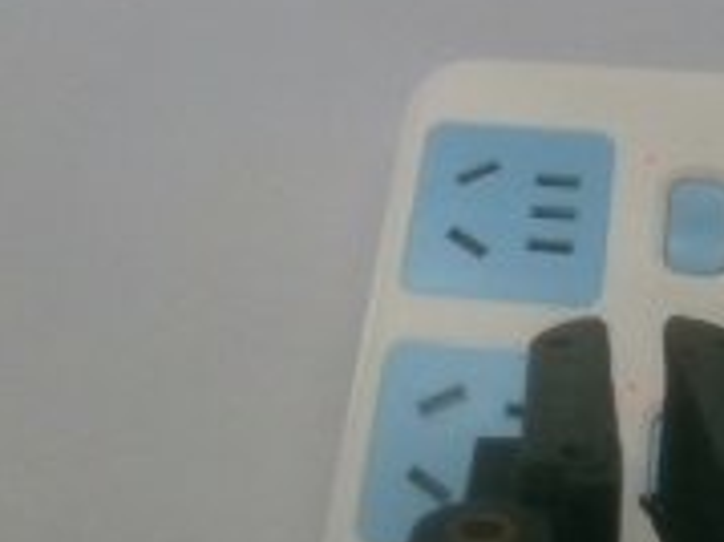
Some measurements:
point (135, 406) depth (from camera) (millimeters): 188
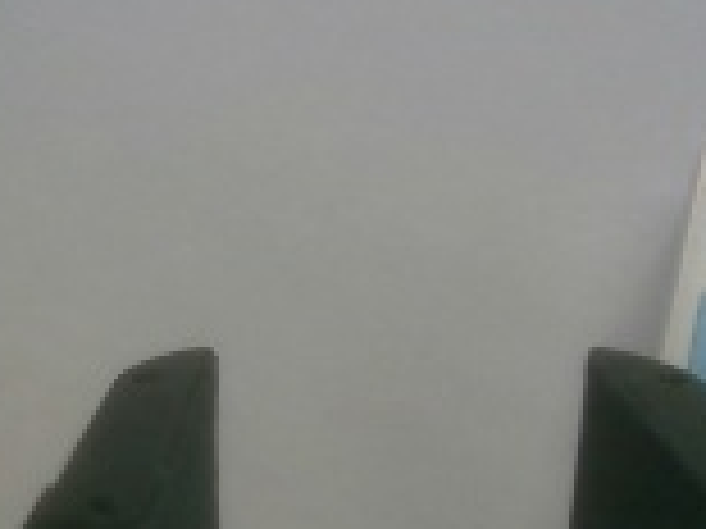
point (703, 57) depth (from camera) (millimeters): 289
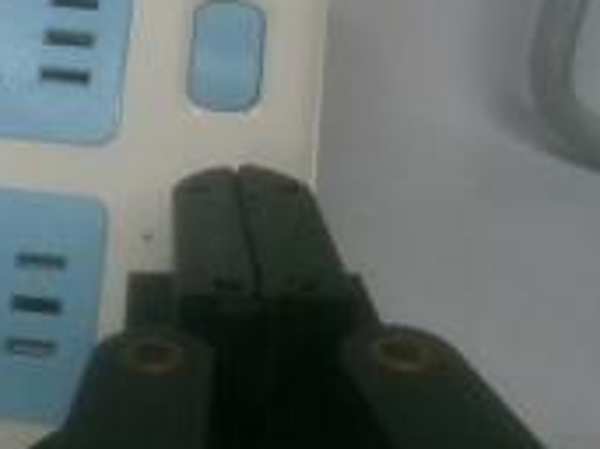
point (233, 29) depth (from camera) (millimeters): 121
